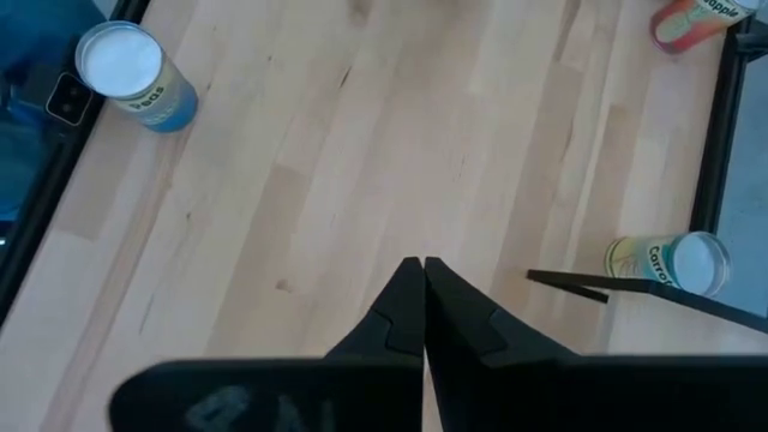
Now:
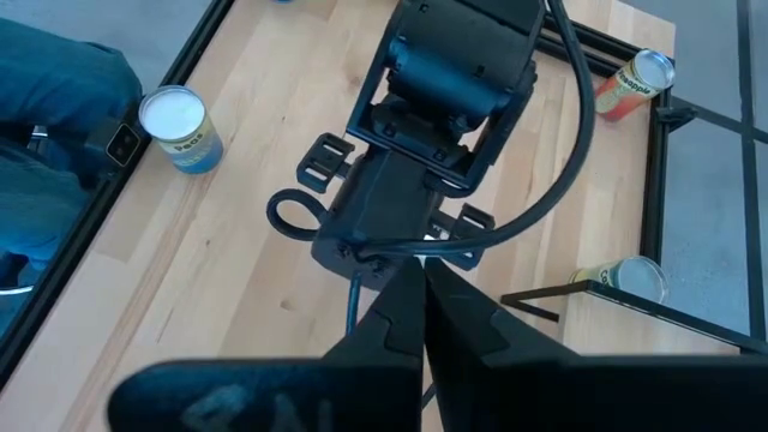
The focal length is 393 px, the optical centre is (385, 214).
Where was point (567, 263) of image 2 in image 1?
[606, 230]
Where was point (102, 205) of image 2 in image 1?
[58, 174]
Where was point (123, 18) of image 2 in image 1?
out of view
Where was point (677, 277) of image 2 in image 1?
hidden
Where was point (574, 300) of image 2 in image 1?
[626, 299]
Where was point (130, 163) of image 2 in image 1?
[84, 121]
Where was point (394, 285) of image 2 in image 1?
on the gripper
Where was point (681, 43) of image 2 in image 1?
out of view
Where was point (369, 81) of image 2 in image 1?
moved
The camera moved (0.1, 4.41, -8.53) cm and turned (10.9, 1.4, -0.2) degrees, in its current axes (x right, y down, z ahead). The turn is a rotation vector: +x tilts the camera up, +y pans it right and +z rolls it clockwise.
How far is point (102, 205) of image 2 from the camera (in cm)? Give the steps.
Same point in image 1: (58, 174)
Lens distortion: small
With the camera's turn undone = (58, 174) rotated by (-10.9, -1.4, 0.2) degrees = (42, 248)
Parallax in x = 42 - 102 = -60 px
Pixels from centre = 42 - 385 = -343 px
Depth = (focal length * move right - pixels from centre * move ahead) / parallax = (393 * 0.1 - (-343) * (-8.53)) / (-60) = (39.3 - 2925.79) / (-60) = -2886.49 / (-60) = 48.1 cm
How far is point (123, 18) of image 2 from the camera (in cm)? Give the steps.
Same point in image 1: out of view, so can't triangulate
Estimated depth: about 143.4 cm
